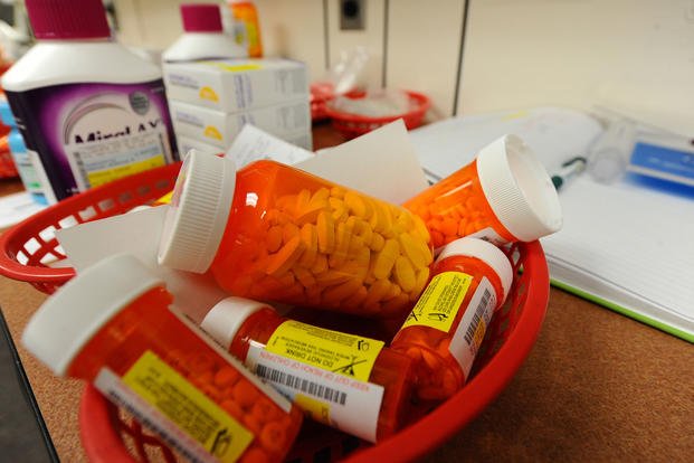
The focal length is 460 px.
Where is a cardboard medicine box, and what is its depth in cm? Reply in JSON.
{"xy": [236, 83], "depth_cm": 31.4}
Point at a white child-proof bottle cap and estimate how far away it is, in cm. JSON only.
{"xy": [85, 309], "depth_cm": 13.8}
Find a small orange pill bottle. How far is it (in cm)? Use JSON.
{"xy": [295, 237], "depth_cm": 18.9}
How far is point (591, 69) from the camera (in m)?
0.37
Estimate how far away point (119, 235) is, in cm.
20.4
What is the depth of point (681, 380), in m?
0.21
